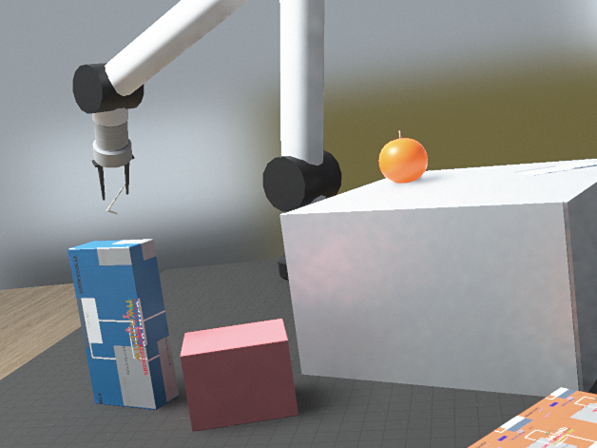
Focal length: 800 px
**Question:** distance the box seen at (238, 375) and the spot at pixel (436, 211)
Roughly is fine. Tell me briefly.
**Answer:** About 0.25 m.

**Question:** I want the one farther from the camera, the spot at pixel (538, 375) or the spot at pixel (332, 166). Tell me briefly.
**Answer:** My answer is the spot at pixel (332, 166).

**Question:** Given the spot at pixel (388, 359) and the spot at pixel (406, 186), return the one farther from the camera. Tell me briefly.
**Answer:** That would be the spot at pixel (406, 186).

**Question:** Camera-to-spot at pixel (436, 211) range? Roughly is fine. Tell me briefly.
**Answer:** 0.79 m, roughly.

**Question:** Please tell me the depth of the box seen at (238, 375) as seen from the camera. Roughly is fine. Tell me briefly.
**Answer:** 0.79 m from the camera.

